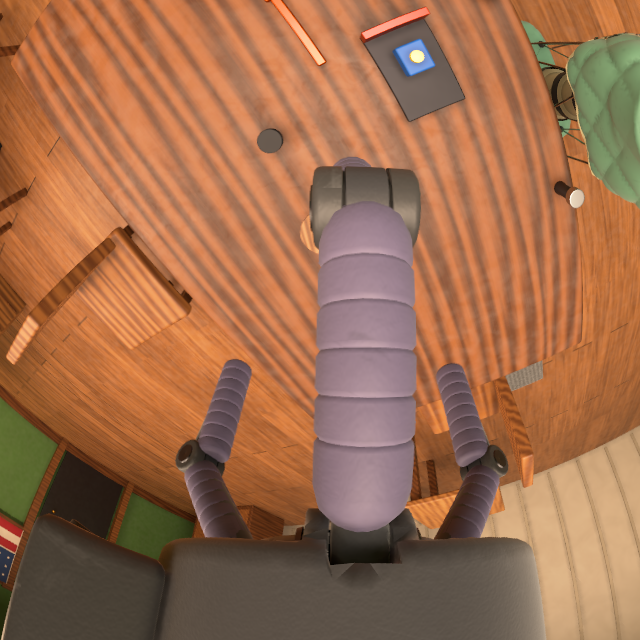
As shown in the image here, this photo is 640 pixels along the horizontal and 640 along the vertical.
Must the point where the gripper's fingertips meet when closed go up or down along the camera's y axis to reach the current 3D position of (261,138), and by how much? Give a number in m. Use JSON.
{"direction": "up", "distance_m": 0.310}

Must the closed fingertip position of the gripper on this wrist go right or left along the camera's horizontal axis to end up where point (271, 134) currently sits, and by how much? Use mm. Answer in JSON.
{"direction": "left", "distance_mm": 93}

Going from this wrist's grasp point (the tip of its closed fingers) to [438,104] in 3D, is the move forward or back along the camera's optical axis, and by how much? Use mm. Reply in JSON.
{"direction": "forward", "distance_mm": 331}

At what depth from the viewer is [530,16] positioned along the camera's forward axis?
2.325 feet

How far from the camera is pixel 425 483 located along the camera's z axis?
10.533 ft

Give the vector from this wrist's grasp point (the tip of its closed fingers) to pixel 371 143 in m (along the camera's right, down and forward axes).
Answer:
(0.083, -0.324, 0.402)

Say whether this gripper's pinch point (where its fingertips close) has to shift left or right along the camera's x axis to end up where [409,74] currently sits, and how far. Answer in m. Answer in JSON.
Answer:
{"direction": "right", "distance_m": 0.134}

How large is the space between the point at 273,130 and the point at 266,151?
40 millimetres

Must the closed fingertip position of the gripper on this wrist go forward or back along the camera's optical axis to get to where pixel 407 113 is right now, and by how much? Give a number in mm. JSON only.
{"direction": "forward", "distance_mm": 350}

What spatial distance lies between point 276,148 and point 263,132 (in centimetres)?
3.7

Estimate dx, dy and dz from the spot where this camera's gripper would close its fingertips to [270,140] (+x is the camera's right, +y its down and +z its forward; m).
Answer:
(-0.095, -0.306, 0.362)

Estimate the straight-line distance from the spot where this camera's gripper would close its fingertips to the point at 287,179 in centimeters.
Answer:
53.6

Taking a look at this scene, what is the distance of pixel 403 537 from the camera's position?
3.7 cm

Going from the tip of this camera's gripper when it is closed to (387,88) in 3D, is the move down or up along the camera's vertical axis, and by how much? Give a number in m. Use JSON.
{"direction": "up", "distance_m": 0.406}

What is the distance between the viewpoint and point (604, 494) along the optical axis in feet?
7.972

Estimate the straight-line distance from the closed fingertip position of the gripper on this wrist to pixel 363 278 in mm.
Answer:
91

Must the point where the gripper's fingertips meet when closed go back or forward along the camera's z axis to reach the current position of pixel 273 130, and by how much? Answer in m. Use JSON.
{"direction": "forward", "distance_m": 0.351}

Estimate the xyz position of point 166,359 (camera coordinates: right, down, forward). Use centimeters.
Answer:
(-107.1, 27.6, 209.5)

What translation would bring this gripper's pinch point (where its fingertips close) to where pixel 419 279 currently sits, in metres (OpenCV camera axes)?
(0.215, -0.092, 0.583)

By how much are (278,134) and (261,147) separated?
3.8 centimetres
